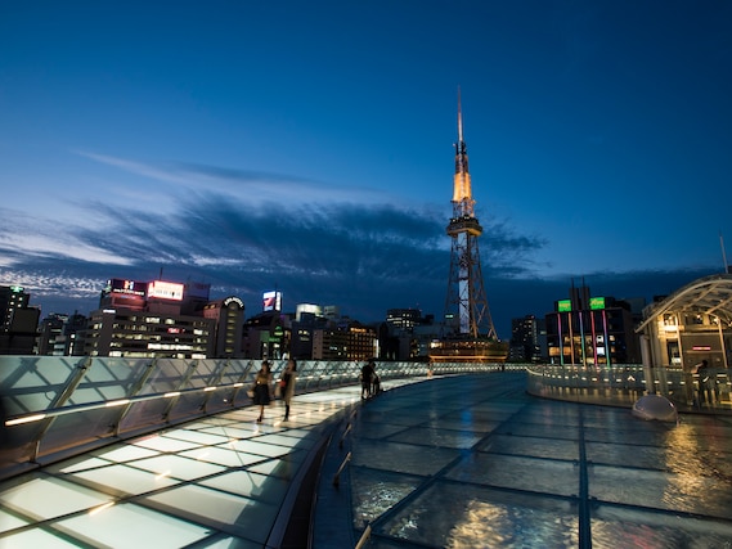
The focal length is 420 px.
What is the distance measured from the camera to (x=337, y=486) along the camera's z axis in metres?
5.28

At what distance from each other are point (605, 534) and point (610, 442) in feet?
16.4

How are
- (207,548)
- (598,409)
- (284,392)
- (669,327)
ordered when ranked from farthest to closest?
(669,327)
(598,409)
(284,392)
(207,548)

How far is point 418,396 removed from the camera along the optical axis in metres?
18.7

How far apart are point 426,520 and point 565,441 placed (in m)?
5.39

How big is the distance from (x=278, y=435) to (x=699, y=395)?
544 inches

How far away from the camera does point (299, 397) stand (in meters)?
16.9

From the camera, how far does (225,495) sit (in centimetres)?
501

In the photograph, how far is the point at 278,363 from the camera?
1715 cm

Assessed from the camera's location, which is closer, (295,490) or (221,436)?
(295,490)

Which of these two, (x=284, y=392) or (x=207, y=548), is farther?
(x=284, y=392)

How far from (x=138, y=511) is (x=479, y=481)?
4136 millimetres

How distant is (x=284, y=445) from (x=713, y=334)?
71.3 ft

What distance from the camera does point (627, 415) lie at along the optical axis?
1212cm

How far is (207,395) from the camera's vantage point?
1172 cm

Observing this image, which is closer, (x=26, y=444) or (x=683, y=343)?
(x=26, y=444)

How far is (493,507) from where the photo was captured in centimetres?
464

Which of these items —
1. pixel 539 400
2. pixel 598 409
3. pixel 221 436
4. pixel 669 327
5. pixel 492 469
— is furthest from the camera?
pixel 669 327

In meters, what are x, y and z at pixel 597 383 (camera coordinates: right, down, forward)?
(11.86, 5.63, 21.34)

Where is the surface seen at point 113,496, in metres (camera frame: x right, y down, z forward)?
(-2.97, 2.63, 4.93)

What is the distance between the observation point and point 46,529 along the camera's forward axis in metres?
4.04

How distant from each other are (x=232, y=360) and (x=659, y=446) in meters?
10.9

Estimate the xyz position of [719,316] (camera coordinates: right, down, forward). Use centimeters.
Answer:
(1671, 203, 1966)
